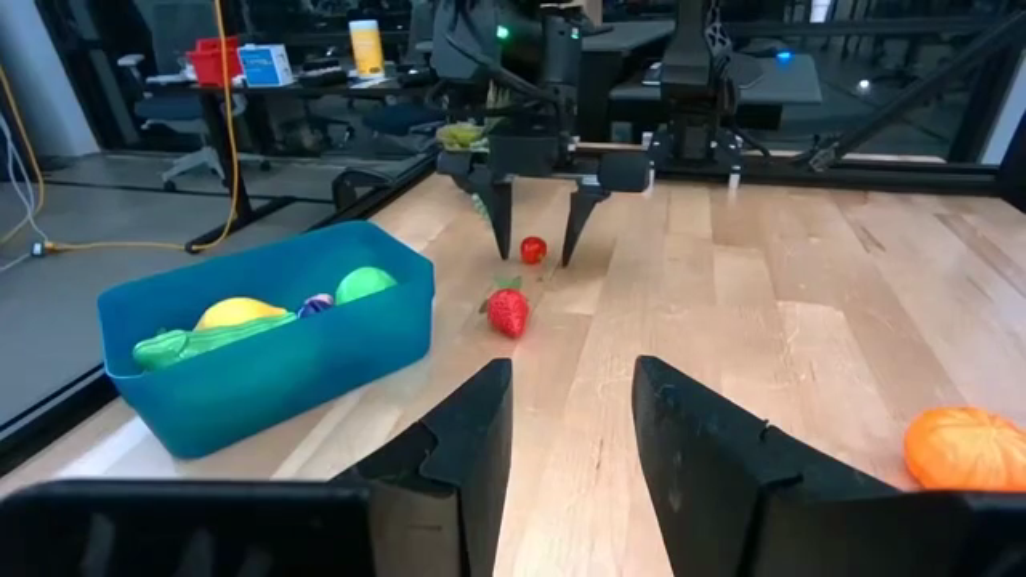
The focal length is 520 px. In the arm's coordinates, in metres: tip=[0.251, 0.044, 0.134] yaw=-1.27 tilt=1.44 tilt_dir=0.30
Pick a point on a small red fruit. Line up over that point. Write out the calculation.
Small red fruit: pixel (507, 303)
Spot straight below the gripper: below the picture
Error right in the picture: about -0.020 m
Error up in the picture: about 0.245 m
Picture right, in the arm's axes = (cos(yaw), sin(yaw)) = (cos(-1.27), sin(-1.27)) = (0.296, -0.955)
Picture up, in the arm's axes = (-sin(yaw), cos(yaw)) = (0.955, 0.296)
Move = error right * picture right + error up * picture up = -0.020 * (0.296, -0.955) + 0.245 * (0.955, 0.296) = (0.228, 0.092) m
Goal = tip + move = (0.251, 0.044) + (0.228, 0.092) = (0.479, 0.136) m
Length of the move = sqrt(0.228^2 + 0.092^2) = 0.246 m
Lined up to begin with (within 0.02 m)? 0.246 >= 0.02, so no
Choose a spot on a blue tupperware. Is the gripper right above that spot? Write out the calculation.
Blue tupperware: pixel (241, 387)
Spot straight below the gripper: below the picture
Error right in the picture: about -0.166 m
Error up in the picture: about 0.141 m
Picture right, in the arm's axes = (cos(yaw), sin(yaw)) = (cos(-1.27), sin(-1.27)) = (0.296, -0.955)
Picture up, in the arm's axes = (-sin(yaw), cos(yaw)) = (0.955, 0.296)
Move = error right * picture right + error up * picture up = -0.166 * (0.296, -0.955) + 0.141 * (0.955, 0.296) = (0.086, 0.200) m
Goal = tip + move = (0.251, 0.044) + (0.086, 0.200) = (0.337, 0.244) m
Length of the move = sqrt(0.086^2 + 0.200^2) = 0.218 m
Lined up (within 0.02 m)? 0.218 >= 0.02, so no
